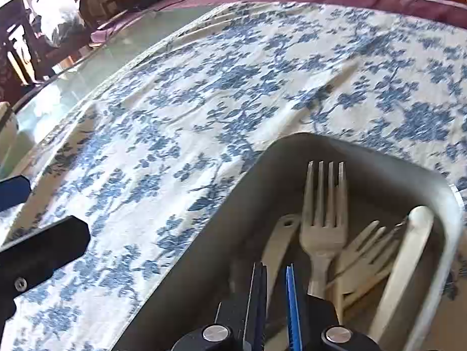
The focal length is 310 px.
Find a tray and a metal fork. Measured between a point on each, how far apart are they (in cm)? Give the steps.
Tray: pixel (385, 186), depth ≈ 18.6 cm
Metal fork: pixel (323, 224), depth ≈ 18.2 cm
Gap in the image plane ≈ 4.6 cm
Depth gap = 18.6 - 18.2 = 0.4 cm
Distance = sqrt(gap in the image plane^2 + depth gap^2) = sqrt(4.6^2 + 0.4^2) = 4.6 cm
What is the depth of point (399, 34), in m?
0.377
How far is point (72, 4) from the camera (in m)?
1.187
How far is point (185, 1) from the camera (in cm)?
112.6
